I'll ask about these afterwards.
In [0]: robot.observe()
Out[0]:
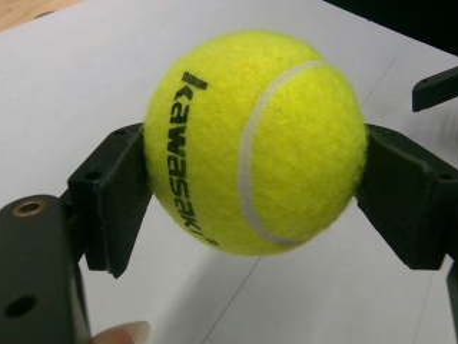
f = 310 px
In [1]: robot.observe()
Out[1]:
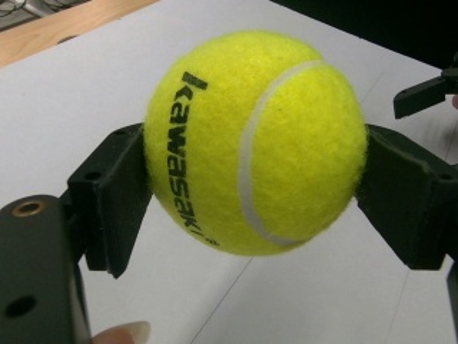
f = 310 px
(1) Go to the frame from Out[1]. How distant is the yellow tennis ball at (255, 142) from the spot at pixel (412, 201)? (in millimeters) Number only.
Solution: 44
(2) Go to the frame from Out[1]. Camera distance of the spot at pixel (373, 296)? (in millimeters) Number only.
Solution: 201
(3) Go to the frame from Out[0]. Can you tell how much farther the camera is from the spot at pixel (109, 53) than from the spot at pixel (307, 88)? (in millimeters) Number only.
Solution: 215
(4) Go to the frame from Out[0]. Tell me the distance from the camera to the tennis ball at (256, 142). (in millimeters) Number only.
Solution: 64
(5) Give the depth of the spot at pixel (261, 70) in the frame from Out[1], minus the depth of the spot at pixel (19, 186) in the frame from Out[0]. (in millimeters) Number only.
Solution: -126
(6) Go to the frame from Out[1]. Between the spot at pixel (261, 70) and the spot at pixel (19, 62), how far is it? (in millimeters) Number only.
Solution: 341
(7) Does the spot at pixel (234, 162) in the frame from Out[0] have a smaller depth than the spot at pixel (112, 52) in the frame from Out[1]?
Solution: Yes.
